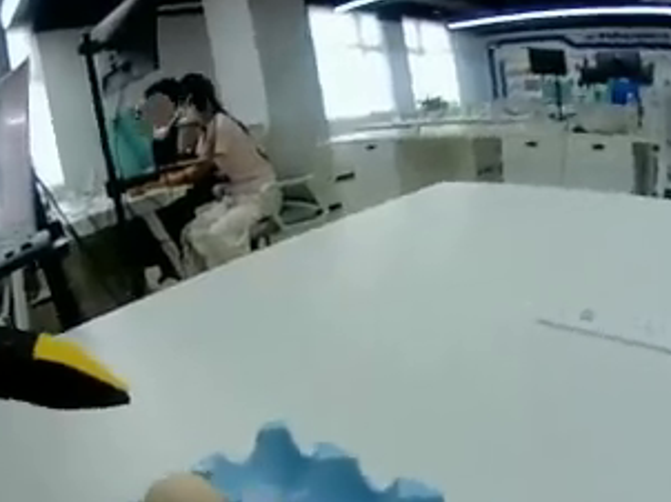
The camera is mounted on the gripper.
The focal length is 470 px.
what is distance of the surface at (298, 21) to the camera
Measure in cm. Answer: 433.6cm
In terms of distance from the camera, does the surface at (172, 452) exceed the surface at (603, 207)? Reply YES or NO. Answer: NO
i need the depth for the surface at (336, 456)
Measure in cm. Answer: 20.4cm
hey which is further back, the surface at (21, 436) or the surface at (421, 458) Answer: the surface at (21, 436)
